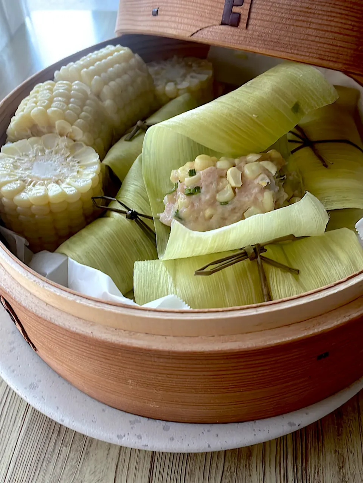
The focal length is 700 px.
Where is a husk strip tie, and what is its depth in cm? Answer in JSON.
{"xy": [251, 257], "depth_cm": 33.3}
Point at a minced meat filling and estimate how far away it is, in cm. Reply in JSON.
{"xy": [224, 190], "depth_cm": 34.6}
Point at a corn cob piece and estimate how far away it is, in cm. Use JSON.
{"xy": [62, 115], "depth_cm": 39.0}
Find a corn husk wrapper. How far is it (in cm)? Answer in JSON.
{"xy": [231, 139], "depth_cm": 36.6}
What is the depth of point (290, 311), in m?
0.305
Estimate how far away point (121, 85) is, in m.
0.425
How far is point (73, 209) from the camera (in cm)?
37.7
